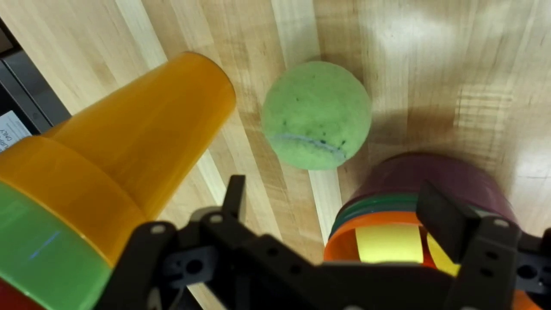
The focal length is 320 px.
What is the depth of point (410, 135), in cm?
20.9
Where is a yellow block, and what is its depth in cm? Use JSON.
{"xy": [389, 242], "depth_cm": 18.8}
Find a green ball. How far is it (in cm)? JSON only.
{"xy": [316, 109], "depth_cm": 15.9}
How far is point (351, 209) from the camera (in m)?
0.196
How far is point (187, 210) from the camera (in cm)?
42.5
